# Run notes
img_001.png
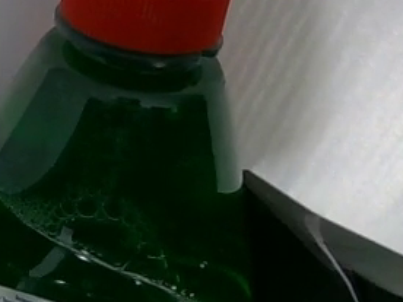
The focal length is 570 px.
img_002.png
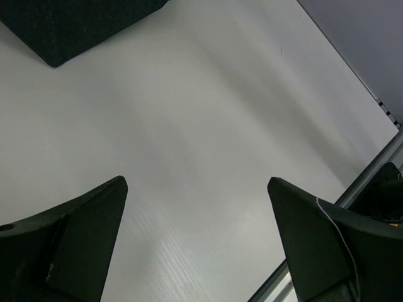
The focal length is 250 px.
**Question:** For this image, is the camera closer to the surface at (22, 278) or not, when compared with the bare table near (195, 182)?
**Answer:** Yes.

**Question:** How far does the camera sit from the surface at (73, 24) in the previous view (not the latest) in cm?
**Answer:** 9.4

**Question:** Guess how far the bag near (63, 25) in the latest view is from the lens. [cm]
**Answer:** 30.0

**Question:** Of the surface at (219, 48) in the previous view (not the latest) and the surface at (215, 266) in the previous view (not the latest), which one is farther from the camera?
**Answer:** surface at (219, 48) in the previous view (not the latest)

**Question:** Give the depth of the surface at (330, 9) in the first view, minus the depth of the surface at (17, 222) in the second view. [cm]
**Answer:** 5.0

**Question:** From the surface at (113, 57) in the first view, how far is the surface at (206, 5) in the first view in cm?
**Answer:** 1.8

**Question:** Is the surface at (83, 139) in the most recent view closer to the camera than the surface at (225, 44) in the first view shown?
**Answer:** No.

